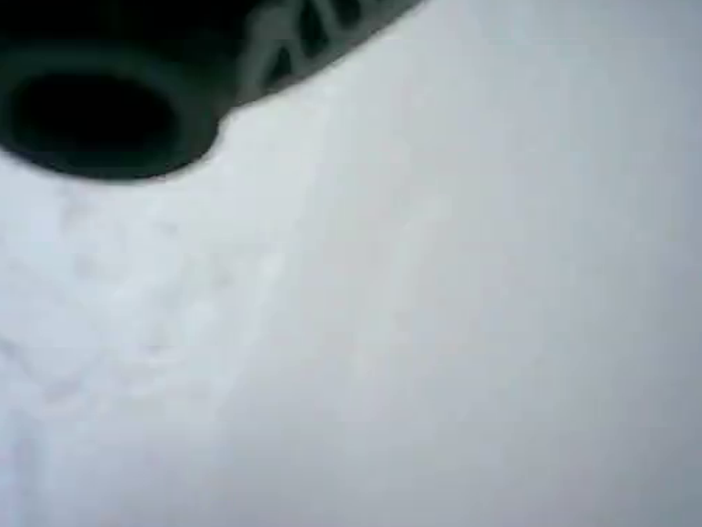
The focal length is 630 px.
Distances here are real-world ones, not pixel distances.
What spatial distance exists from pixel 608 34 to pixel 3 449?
0.791 feet

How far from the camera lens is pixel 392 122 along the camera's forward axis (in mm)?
197

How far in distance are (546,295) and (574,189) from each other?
0.036 m

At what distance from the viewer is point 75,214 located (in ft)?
0.663

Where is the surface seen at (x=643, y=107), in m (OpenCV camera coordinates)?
(0.091, -0.048, 0.198)

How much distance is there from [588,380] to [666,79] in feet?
0.331

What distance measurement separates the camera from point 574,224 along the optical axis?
206 millimetres

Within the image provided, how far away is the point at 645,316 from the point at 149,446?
0.177 meters

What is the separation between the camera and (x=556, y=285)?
21.1 cm

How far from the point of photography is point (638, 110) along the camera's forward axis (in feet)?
0.648

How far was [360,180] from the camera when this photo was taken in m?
0.201

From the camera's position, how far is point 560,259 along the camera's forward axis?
0.685ft

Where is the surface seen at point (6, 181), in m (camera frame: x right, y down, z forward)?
(-0.106, -0.025, 0.199)

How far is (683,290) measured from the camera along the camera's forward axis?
0.696 feet

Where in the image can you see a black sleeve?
(94, 118)
